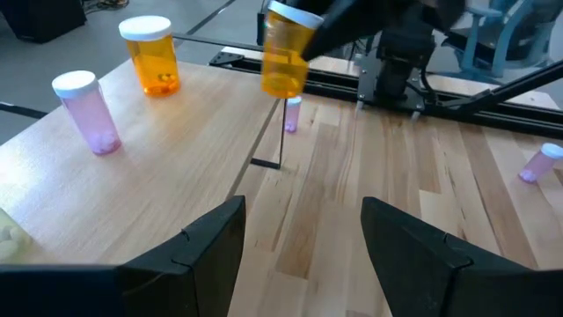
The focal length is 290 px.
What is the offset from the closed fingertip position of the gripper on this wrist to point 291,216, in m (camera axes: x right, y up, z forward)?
(0.000, -0.052, 0.262)

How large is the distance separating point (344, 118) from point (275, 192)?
21.9 centimetres

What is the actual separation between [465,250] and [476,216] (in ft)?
1.287

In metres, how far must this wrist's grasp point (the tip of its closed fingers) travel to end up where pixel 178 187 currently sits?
0.133

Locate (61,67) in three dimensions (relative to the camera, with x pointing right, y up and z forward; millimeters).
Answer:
(-1765, 744, 2233)

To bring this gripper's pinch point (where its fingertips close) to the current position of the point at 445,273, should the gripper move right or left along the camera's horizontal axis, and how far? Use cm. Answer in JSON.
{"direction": "right", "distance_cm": 2.5}

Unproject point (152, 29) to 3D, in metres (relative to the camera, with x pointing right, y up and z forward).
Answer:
(-0.116, 0.117, 0.250)

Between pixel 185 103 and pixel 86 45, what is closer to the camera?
pixel 185 103

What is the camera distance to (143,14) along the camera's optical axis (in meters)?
3.138

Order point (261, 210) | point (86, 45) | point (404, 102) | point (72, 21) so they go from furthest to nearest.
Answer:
1. point (72, 21)
2. point (86, 45)
3. point (404, 102)
4. point (261, 210)

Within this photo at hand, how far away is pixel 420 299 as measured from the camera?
0.234ft

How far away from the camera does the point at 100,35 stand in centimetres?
270.9

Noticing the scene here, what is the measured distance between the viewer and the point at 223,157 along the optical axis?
0.770ft

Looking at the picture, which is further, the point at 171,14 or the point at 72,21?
the point at 171,14

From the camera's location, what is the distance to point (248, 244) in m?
0.339

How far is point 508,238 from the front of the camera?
1.191ft

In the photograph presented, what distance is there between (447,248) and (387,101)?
516 mm

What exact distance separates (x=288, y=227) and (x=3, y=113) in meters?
2.322

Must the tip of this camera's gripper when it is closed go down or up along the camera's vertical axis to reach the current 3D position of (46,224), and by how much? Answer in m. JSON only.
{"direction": "down", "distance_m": 0.021}

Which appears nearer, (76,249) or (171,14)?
(76,249)

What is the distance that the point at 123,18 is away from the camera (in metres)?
3.026

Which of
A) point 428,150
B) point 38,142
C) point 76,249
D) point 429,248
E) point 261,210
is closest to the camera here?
point 429,248

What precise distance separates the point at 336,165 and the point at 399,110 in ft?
0.664

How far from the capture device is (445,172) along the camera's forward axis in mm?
444

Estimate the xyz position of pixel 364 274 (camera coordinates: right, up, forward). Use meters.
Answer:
(0.092, -0.128, 0.321)

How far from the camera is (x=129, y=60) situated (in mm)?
345

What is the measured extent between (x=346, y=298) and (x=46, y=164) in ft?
0.985
